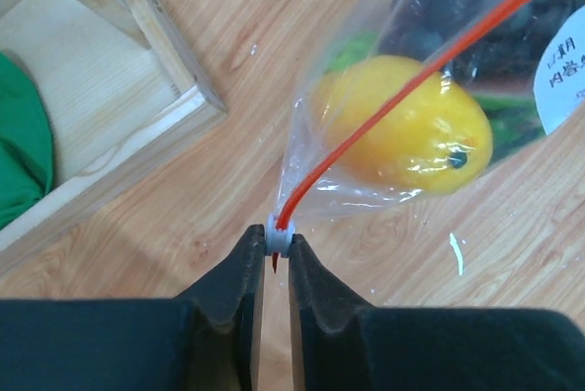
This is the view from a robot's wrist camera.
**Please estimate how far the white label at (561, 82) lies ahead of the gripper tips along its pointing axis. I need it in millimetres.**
40 millimetres

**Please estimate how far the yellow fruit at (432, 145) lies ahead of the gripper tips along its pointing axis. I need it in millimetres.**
26 millimetres

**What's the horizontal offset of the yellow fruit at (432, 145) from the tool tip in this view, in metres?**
0.058 metres to the right

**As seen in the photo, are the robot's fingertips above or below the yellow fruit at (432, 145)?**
below

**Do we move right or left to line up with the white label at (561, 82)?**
right

